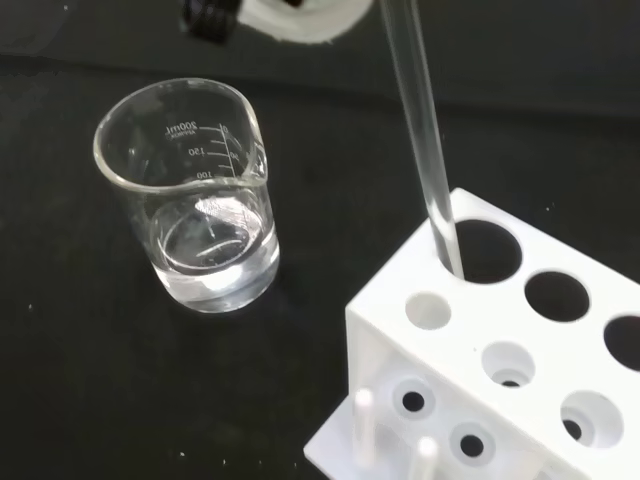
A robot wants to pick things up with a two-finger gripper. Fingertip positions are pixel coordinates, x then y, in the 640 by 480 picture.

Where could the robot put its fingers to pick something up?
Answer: [[90, 207], [285, 150]]

